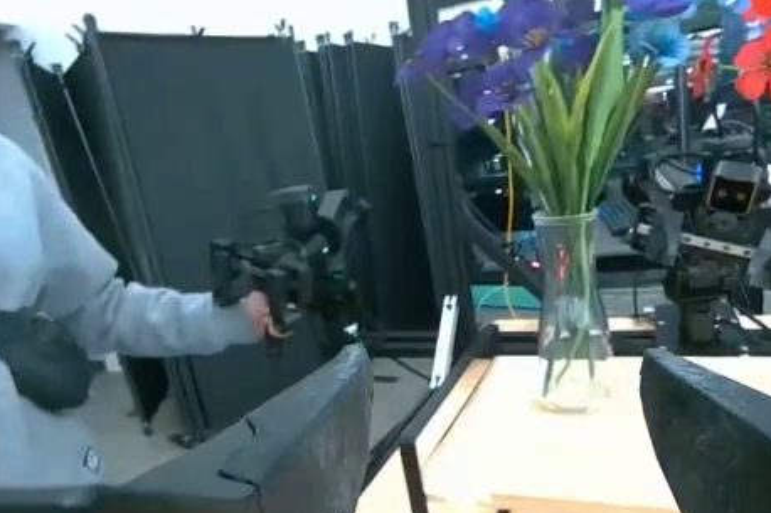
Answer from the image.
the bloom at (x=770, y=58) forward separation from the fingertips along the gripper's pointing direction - 20 cm
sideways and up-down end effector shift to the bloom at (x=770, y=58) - 14 cm to the right, 6 cm up
